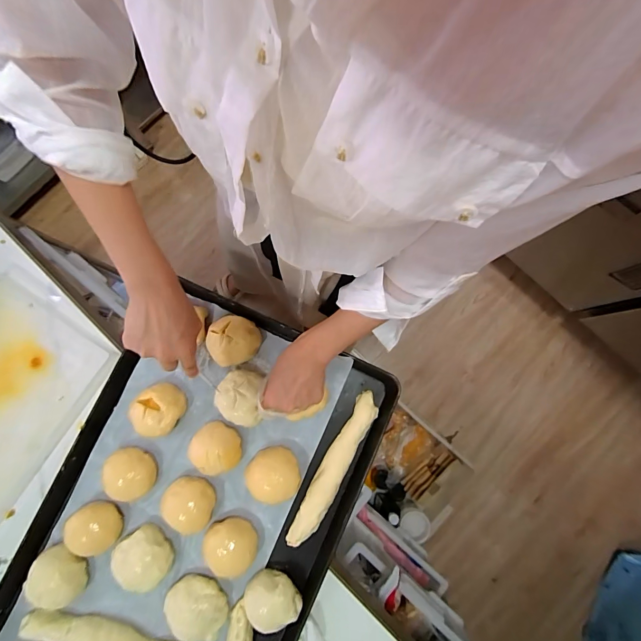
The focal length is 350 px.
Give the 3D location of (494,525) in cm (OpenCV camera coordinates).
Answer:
(62.6, 73.9, 127.5)

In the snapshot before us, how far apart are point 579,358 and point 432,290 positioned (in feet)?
4.34

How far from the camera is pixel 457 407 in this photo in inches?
52.75

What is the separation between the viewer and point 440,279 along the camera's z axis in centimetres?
35.2

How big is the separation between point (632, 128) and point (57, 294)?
0.70 metres

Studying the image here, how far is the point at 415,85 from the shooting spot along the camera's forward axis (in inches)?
6.23

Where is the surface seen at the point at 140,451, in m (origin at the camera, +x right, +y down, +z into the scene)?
(-0.260, 0.189, 0.509)

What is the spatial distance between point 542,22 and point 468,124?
0.135 feet

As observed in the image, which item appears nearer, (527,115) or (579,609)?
(527,115)

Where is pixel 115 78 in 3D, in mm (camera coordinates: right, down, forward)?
(-180, -212, 310)

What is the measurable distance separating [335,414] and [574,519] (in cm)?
133.2

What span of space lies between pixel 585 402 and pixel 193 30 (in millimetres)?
1625

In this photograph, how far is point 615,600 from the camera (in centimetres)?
122.8

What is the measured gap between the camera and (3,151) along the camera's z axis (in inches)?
51.84

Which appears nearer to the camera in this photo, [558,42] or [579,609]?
[558,42]

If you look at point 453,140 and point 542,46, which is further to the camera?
point 453,140

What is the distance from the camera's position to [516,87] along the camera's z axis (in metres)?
0.15

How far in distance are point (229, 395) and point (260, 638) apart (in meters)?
0.35

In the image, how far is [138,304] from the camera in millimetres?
369

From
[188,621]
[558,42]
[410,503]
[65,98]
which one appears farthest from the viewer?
[410,503]

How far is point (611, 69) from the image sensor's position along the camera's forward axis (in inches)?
5.44

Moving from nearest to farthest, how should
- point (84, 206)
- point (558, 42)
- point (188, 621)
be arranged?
point (558, 42) → point (84, 206) → point (188, 621)

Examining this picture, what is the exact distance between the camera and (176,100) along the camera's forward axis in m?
0.23
